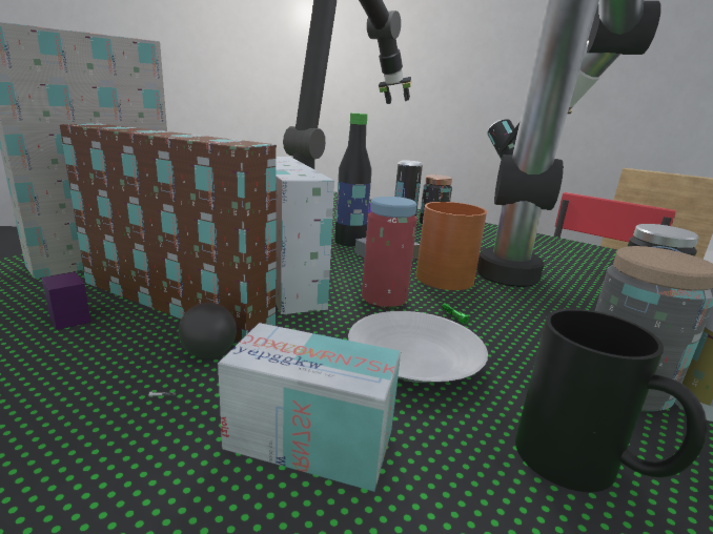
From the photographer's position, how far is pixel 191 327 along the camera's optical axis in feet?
1.389

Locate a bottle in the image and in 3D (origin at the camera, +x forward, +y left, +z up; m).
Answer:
(353, 185), at (0.797, 0.005, 0.143)

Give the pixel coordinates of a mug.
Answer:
(450,245)

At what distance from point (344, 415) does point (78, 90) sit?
560 millimetres

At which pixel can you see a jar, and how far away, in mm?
[389, 251], 562 mm

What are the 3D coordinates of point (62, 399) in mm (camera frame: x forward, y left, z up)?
(375, 254, -115)

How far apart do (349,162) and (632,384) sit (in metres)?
0.586

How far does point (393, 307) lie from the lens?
0.594 meters

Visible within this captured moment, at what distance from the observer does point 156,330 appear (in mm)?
497

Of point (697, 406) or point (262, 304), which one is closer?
point (697, 406)

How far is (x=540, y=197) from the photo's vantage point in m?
0.664

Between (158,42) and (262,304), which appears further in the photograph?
(158,42)

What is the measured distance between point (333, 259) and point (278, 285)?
218 millimetres

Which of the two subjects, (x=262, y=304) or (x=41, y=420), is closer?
(x=41, y=420)

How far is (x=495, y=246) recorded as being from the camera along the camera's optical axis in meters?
0.725

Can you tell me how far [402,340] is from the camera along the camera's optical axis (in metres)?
0.512

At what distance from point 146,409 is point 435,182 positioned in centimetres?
75.0

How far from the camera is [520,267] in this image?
690 mm

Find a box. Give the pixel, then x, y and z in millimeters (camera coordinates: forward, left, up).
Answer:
[309,403], at (302, 32, -92)

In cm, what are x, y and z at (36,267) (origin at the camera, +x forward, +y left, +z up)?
(59.9, 44.0, -0.1)

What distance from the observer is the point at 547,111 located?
607mm
